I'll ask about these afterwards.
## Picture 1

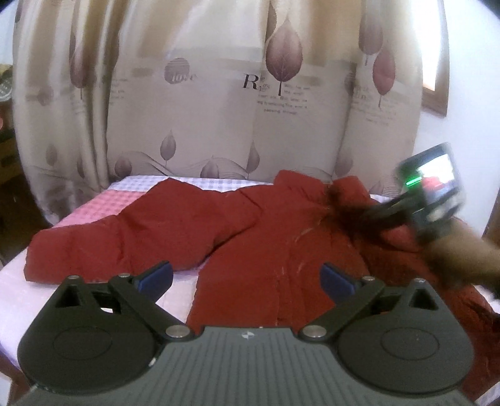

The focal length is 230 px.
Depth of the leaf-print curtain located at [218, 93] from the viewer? 568 millimeters
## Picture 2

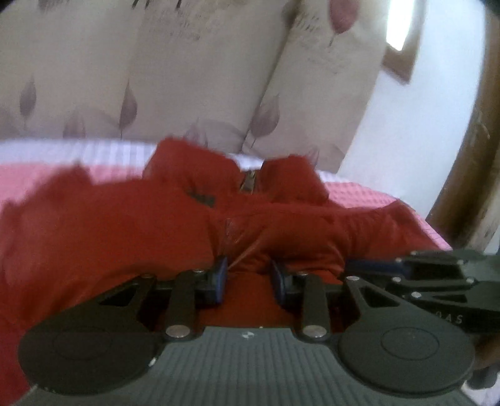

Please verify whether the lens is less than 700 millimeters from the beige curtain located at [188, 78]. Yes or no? yes
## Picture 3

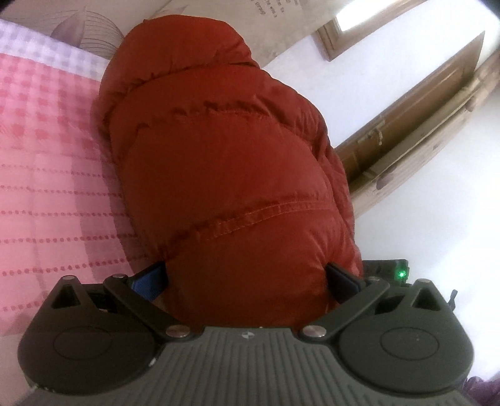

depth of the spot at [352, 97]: 649 millimeters
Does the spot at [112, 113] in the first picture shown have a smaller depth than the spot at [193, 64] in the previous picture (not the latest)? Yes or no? no
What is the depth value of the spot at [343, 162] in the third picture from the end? 607 millimeters
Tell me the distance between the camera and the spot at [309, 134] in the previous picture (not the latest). 435 millimeters
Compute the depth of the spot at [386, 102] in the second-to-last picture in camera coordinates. 436 millimeters
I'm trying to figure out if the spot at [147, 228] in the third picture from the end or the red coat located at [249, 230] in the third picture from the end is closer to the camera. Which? the spot at [147, 228] in the third picture from the end
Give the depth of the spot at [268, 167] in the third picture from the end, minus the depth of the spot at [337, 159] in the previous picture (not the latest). 149 millimeters
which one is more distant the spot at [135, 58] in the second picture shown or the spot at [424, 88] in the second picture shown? the spot at [424, 88] in the second picture shown
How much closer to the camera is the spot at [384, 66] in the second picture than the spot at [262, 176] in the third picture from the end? 277 millimeters
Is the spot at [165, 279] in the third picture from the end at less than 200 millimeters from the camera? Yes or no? yes
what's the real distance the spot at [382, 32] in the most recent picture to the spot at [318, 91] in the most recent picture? 284 millimeters
